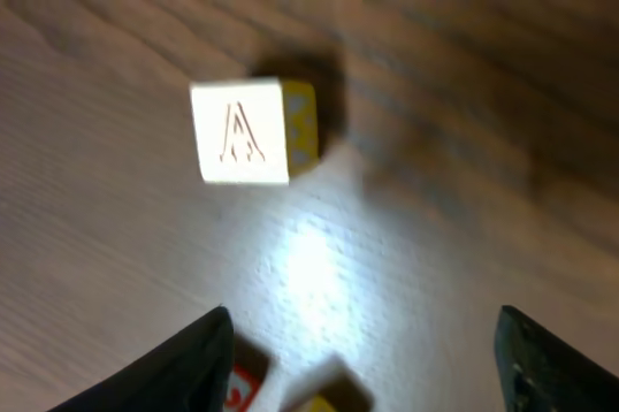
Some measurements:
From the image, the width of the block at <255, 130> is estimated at 39 millimeters.
